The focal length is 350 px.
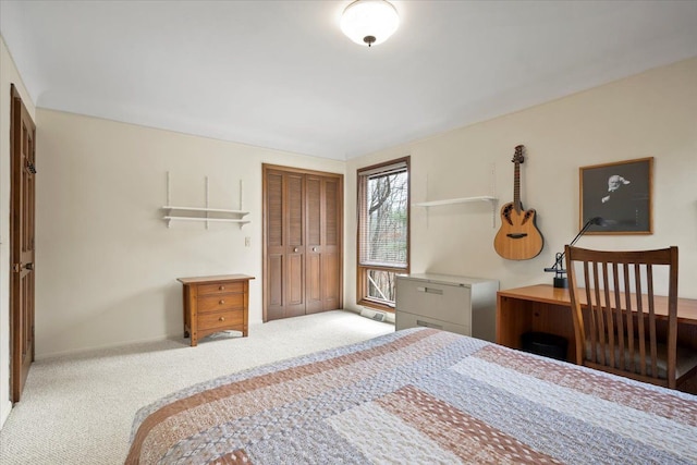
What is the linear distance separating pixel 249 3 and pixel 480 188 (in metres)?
2.57

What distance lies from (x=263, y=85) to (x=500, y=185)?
2.37 m

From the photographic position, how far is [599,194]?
2.63 metres

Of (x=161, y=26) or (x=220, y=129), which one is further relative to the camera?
(x=220, y=129)

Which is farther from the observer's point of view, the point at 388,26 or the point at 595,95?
the point at 595,95

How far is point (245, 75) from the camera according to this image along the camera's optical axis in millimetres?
2805

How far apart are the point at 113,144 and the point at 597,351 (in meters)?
4.38

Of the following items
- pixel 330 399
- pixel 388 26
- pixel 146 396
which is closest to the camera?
pixel 330 399

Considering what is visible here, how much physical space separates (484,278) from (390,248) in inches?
58.1

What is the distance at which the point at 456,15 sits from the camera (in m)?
2.05

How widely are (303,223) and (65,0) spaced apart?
326cm

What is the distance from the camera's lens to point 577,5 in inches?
76.2

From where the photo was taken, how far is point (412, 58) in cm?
254

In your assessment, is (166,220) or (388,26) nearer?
(388,26)

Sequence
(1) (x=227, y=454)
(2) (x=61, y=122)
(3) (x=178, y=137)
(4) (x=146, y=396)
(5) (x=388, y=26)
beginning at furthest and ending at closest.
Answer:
(3) (x=178, y=137)
(2) (x=61, y=122)
(4) (x=146, y=396)
(5) (x=388, y=26)
(1) (x=227, y=454)

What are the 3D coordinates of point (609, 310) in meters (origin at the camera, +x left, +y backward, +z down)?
(-1.37, -1.81, 0.41)

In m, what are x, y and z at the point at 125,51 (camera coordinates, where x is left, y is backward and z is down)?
(1.59, -2.46, -1.29)

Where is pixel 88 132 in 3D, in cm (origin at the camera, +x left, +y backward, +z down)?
(254, -338, -98)

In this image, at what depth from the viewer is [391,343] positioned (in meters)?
1.58

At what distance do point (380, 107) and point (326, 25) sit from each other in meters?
1.43

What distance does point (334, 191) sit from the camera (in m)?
5.15

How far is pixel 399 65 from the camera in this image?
2664 millimetres

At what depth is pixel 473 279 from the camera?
11.0 ft
